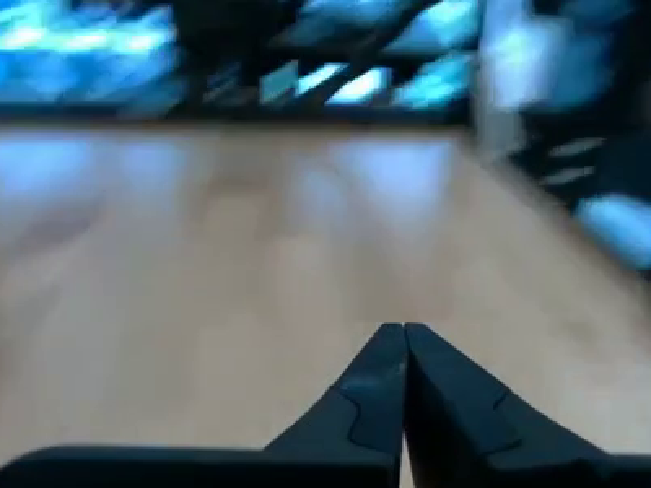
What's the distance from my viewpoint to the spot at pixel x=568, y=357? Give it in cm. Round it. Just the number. 29
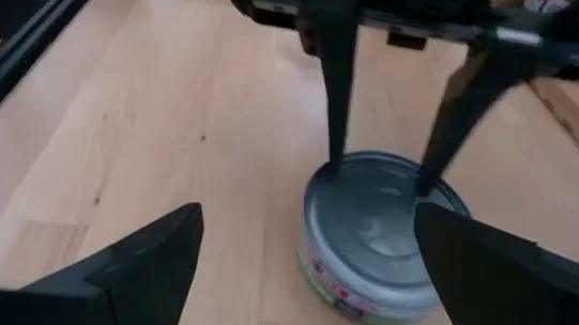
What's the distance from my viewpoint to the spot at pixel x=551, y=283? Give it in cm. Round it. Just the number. 6
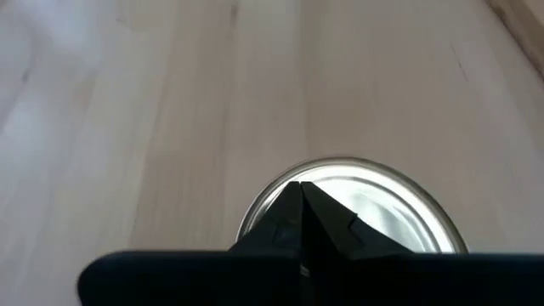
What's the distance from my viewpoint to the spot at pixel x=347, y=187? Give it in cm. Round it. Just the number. 15
